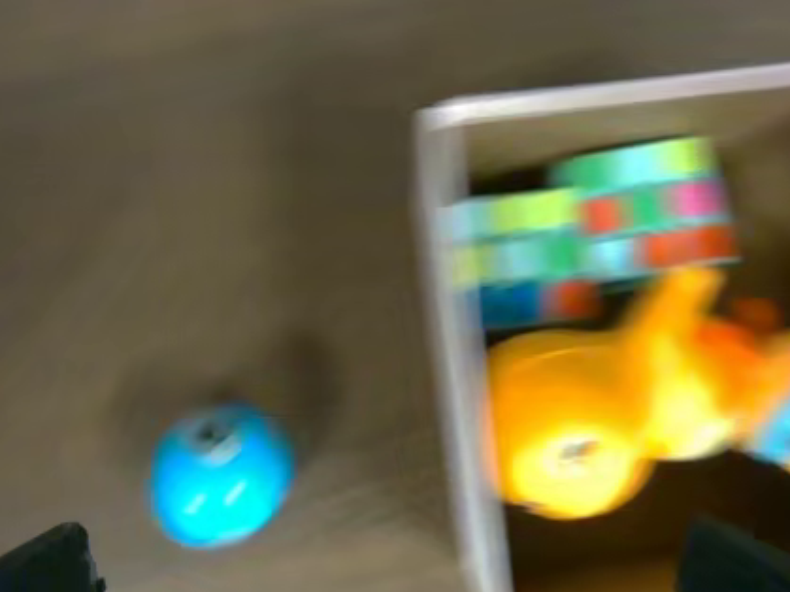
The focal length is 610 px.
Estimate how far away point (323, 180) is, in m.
0.34
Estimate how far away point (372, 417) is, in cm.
31.5
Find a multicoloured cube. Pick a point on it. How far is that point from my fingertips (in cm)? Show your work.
Where the fingertips would meet: pixel (388, 553), depth: about 9.5 cm
Multicoloured cube: pixel (628, 219), depth: about 26.6 cm
Ahead = object depth - fingertip depth = 26.6 - 9.5 = 17.1 cm
Right of the fingertips: about 10.3 cm
Down from the fingertips: about -8.5 cm
Straight-line distance = sqrt(ahead^2 + right^2 + down^2) = sqrt(17.1^2 + 10.3^2 + (-8.5)^2) = 21.7 cm
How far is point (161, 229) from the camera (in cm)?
33.3
